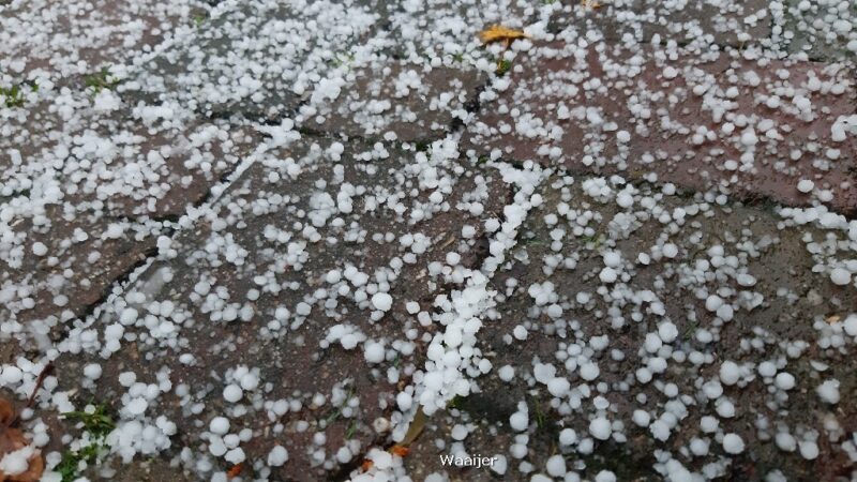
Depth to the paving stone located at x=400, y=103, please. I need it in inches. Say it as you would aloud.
twenty inches
